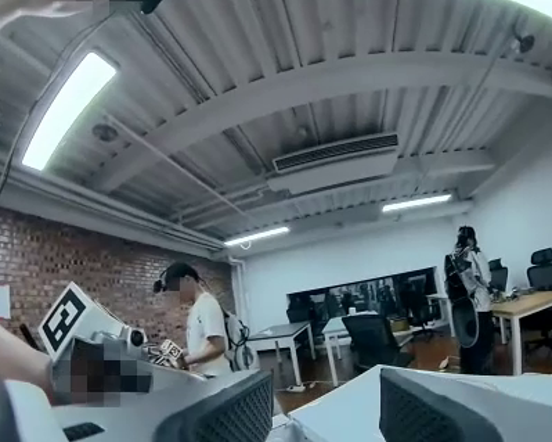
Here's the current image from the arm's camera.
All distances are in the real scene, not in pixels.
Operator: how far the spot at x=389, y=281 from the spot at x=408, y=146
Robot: My estimate is 2.56 meters.
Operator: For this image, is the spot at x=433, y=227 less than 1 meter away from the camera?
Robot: no
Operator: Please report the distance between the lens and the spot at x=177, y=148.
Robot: That's 1.99 meters.
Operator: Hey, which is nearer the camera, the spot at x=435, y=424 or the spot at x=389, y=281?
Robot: the spot at x=435, y=424
